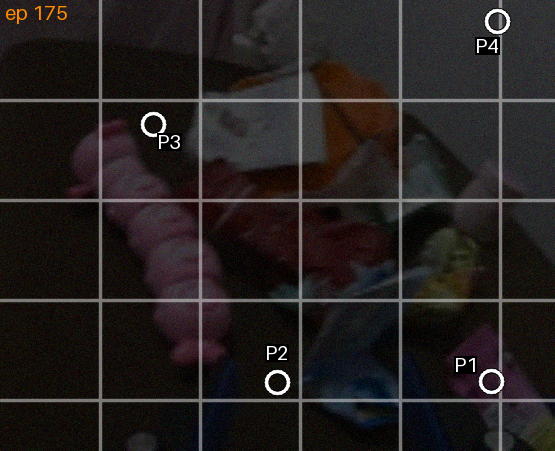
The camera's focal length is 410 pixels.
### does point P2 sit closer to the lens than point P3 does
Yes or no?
yes

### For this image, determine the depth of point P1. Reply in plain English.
Depth: 0.20 meters.

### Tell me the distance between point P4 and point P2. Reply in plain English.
Roughly 1.14 meters.

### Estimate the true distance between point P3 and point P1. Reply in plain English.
Looks like 0.29 meters.

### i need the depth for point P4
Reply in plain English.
The camera is 0.91 meters from point P4.

